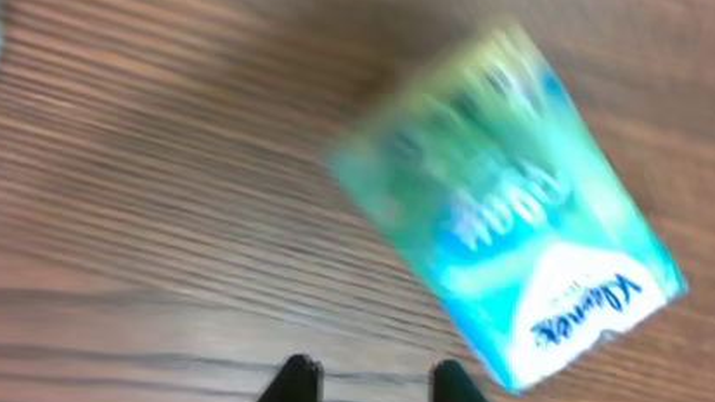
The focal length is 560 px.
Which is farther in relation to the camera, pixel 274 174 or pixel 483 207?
pixel 274 174

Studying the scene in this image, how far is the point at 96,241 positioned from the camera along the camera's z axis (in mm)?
159

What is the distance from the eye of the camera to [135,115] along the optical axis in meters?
0.148

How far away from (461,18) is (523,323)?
0.242 ft

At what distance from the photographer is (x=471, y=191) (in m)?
0.112

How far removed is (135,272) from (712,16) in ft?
0.542

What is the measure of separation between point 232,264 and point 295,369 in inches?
2.91

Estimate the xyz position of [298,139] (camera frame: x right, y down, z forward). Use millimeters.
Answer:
(-15, -16, 147)

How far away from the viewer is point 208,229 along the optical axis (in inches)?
6.12

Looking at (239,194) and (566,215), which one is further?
(239,194)

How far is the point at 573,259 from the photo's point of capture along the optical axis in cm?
11.2

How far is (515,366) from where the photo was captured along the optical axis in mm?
120

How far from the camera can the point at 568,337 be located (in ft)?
0.382

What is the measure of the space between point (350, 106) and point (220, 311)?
0.069 m

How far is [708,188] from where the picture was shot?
143 millimetres

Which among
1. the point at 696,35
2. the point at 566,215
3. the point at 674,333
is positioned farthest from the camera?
the point at 674,333

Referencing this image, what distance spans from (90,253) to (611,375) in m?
0.151

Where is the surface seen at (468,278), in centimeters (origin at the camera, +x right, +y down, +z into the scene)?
(2.3, 1.6, 11.6)

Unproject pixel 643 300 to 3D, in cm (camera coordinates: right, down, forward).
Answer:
(5.9, 2.1, 11.3)

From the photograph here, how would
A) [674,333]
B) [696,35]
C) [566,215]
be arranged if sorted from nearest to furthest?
[566,215], [696,35], [674,333]

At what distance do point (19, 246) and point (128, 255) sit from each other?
0.100 feet

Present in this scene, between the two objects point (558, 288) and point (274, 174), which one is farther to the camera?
point (274, 174)

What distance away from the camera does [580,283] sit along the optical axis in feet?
0.370
